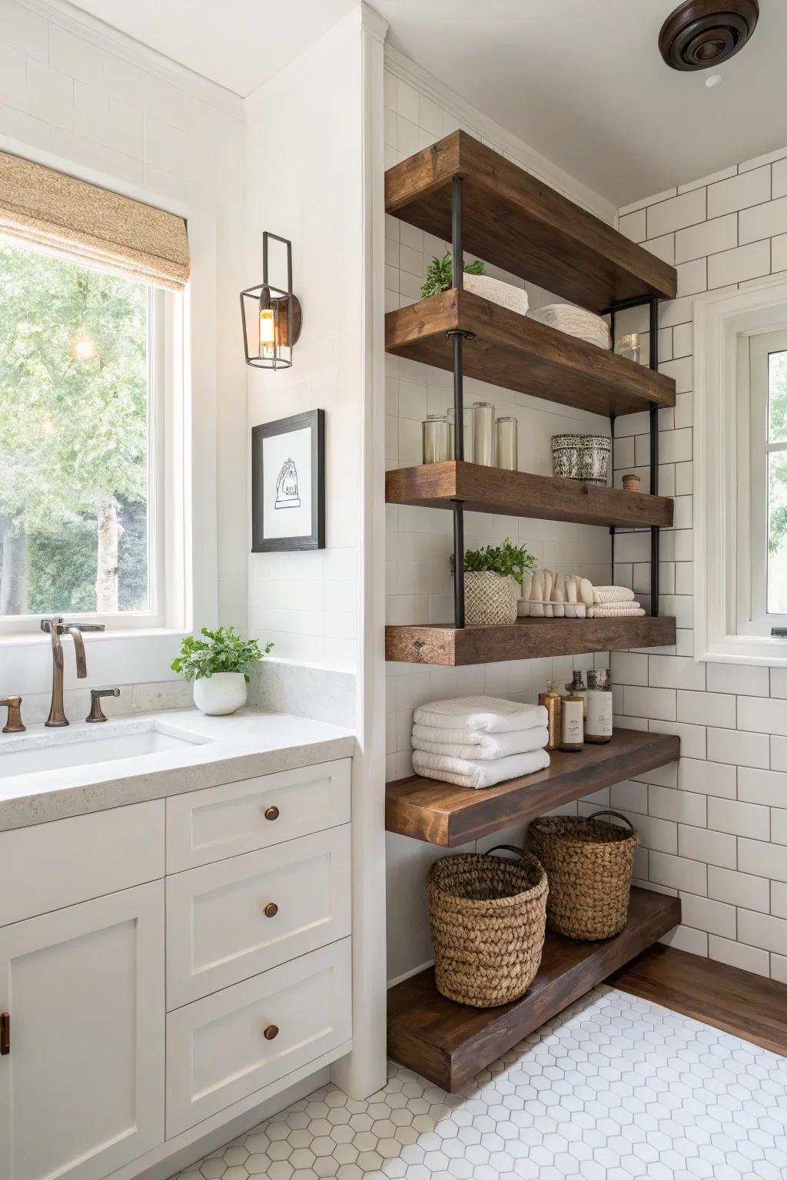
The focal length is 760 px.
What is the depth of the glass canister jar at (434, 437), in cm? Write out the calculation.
Opposite edges: (436, 415), (436, 463)
True span ≈ 12.0 cm
Span in pixels = 463 − 415 = 48 px
Distance from the camera = focal length × true span ÷ span in pixels = 760 × 12.0 ÷ 48 = 190.0 cm
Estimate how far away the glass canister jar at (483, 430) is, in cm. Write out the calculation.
Opposite edges: (484, 402), (485, 466)
True span ≈ 16.6 cm
Span in pixels = √((485 − 484)² + (466 − 402)²) = 64 px
Distance from the camera = focal length × true span ÷ span in pixels = 760 × 16.6 ÷ 64 = 197.1 cm
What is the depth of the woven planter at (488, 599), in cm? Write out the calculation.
Opposite edges: (464, 597), (519, 597)
True span ≈ 13.8 cm
Span in pixels = 519 − 464 = 55 px
Distance from the camera = focal length × true span ÷ span in pixels = 760 × 13.8 ÷ 55 = 190.7 cm
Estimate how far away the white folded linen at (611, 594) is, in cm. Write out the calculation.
Opposite edges: (593, 595), (633, 593)
True span ≈ 12.8 cm
Span in pixels = √((633 − 593)² + (595 − 593)²) = 40 px
Distance from the camera = focal length × true span ÷ span in pixels = 760 × 12.8 ÷ 40 = 243.2 cm
